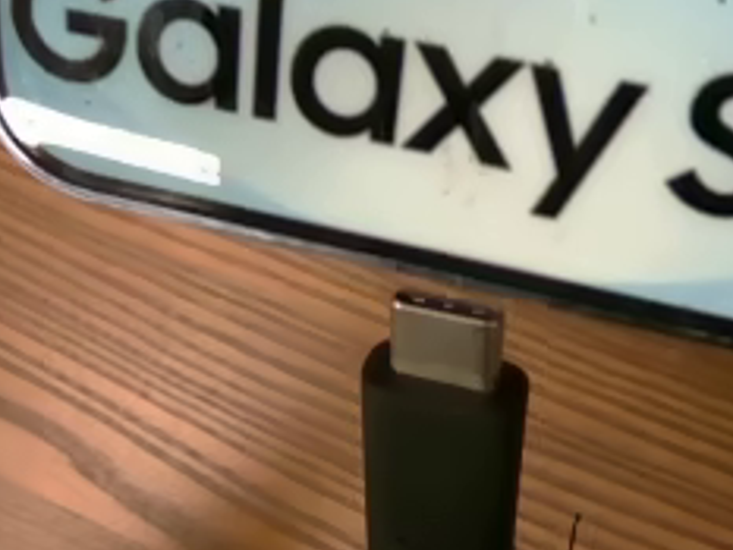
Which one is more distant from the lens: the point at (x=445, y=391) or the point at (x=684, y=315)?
the point at (x=445, y=391)

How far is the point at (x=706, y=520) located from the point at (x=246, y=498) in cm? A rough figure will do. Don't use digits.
seventeen centimetres

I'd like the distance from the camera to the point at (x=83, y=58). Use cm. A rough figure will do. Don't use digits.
seven centimetres

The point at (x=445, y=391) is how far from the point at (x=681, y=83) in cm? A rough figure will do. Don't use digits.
four centimetres

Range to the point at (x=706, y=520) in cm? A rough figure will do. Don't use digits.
thirty-three centimetres

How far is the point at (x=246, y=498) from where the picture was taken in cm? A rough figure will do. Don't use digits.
forty centimetres

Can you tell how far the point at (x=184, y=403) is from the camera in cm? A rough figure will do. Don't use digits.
forty-one centimetres

